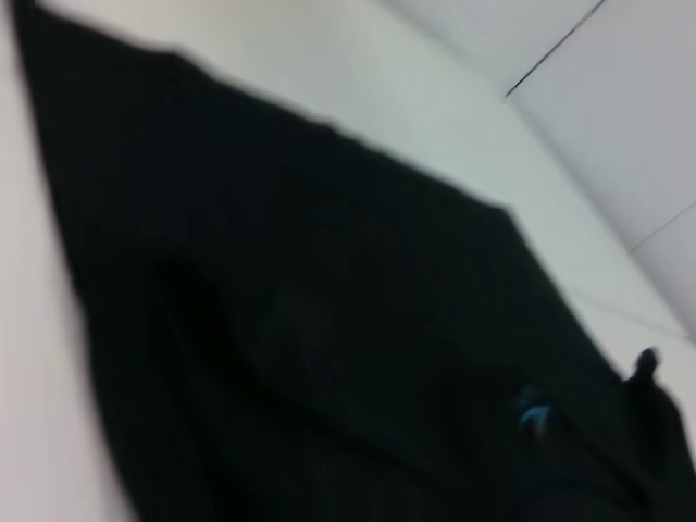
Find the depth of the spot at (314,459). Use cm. 26.6 cm
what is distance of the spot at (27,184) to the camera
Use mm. 275 mm
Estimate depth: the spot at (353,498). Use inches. 10.6 in
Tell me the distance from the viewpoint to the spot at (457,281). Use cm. 51.0 cm
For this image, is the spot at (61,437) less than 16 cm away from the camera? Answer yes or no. No
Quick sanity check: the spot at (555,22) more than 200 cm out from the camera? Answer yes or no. No
